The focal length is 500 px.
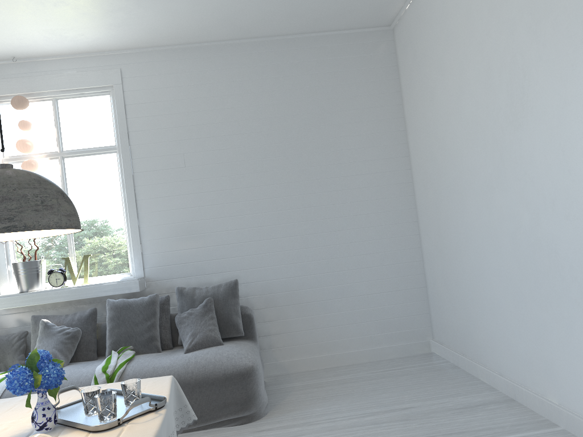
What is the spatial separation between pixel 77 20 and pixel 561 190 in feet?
14.1

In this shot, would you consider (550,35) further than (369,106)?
No

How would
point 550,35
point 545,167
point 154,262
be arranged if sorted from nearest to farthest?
1. point 550,35
2. point 545,167
3. point 154,262

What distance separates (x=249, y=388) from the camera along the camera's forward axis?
13.4 ft

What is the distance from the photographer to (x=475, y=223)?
4229 millimetres

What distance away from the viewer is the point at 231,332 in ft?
16.1

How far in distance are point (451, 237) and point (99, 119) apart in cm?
389

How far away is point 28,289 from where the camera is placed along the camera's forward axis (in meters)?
5.08

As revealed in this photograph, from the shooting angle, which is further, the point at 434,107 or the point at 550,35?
the point at 434,107

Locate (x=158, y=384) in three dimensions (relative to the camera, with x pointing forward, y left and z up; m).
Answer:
(2.82, 0.74, -0.88)

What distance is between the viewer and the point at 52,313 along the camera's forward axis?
5.31 m

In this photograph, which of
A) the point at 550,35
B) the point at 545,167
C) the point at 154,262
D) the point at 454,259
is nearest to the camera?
the point at 550,35

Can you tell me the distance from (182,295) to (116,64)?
8.57 ft

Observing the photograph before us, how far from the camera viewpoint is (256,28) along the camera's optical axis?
5307 millimetres

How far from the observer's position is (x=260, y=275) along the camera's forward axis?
5.50m

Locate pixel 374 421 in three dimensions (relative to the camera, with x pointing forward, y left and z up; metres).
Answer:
(3.77, -0.62, -1.45)

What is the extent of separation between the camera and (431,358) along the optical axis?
5339 mm

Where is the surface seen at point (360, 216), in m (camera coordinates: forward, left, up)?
(5.61, -0.76, 0.12)

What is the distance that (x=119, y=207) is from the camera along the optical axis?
5475mm

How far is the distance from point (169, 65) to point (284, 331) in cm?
316

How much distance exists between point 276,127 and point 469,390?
129 inches

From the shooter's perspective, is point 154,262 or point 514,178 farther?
point 154,262

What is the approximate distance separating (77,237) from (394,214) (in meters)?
3.47
